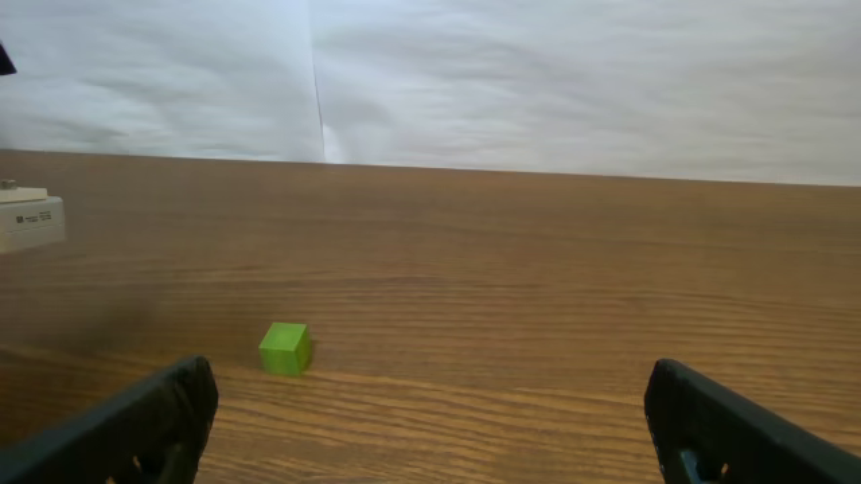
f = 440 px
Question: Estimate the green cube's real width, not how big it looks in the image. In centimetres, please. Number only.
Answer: 4

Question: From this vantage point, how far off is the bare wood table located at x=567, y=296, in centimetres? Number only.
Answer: 40

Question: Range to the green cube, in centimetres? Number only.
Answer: 31

